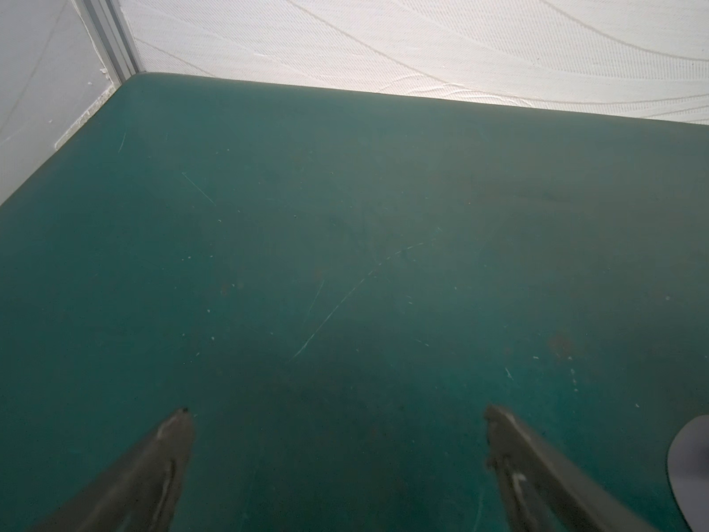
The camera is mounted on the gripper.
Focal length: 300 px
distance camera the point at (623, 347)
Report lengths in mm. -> It's about 196 millimetres away.
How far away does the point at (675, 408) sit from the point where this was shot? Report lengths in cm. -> Approximately 18 centimetres.
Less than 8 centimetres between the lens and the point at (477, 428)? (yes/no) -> No
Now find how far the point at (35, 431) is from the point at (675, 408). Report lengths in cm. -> ~34 centimetres
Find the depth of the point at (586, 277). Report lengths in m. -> The point at (586, 277) sits about 0.23 metres away.
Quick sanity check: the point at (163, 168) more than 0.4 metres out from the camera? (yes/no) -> No
